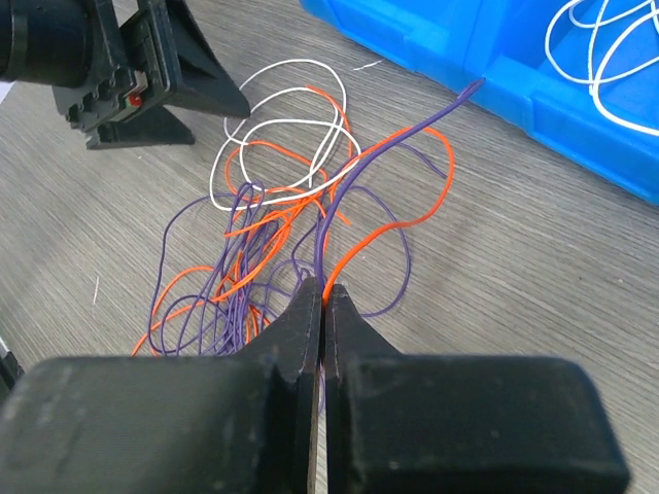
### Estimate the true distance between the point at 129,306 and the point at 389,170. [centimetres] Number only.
23.5

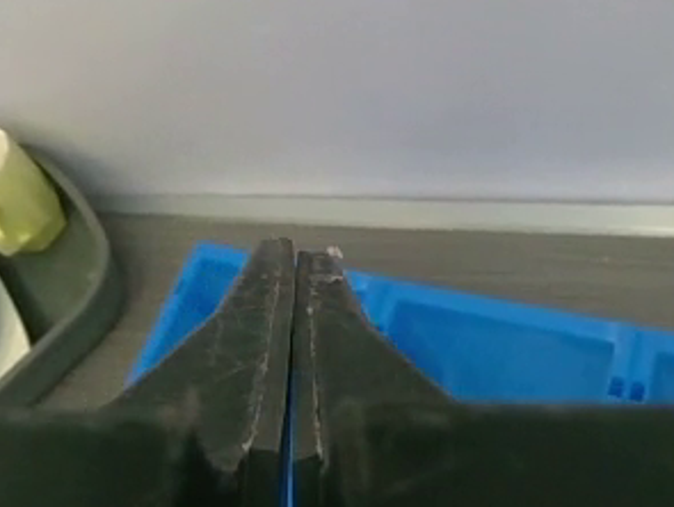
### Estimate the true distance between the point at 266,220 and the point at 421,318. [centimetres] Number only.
25.6

